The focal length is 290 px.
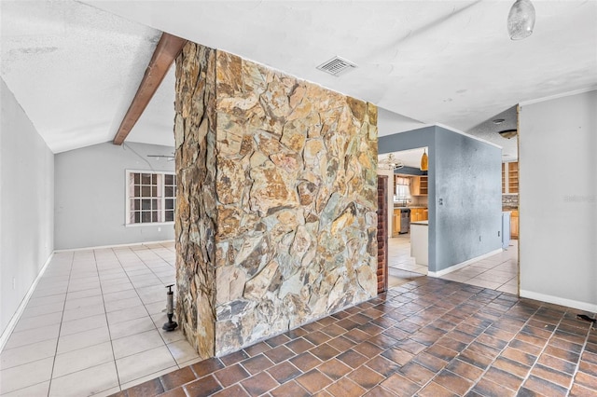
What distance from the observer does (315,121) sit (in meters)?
2.87

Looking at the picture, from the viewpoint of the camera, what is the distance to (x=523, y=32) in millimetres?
1409

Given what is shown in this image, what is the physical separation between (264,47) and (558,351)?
3.39m

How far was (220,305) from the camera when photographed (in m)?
2.19

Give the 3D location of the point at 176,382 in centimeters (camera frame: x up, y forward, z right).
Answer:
(-125, 196, -83)

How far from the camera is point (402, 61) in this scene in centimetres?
253

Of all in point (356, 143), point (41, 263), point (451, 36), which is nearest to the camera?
point (451, 36)

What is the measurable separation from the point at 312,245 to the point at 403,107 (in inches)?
89.8

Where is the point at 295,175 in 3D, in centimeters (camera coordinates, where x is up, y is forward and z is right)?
(21, 268, -3)

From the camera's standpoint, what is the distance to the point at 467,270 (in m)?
4.90

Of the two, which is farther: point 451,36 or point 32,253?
point 32,253

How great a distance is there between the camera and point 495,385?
6.30ft

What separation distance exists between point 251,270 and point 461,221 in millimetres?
4273

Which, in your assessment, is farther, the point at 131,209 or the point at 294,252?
the point at 131,209

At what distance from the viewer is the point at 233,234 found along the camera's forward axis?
7.37ft

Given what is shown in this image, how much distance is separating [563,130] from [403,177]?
24.6ft

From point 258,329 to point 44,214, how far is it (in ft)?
16.4

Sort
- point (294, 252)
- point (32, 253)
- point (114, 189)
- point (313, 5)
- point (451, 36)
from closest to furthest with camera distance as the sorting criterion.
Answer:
point (313, 5) → point (451, 36) → point (294, 252) → point (32, 253) → point (114, 189)

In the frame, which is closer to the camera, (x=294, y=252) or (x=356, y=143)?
(x=294, y=252)

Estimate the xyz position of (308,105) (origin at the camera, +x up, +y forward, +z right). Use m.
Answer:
(0.90, 2.81, 0.10)

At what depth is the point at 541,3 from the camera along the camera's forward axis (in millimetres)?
1793

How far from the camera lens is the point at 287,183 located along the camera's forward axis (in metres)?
2.62

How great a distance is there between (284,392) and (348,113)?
2.68 m
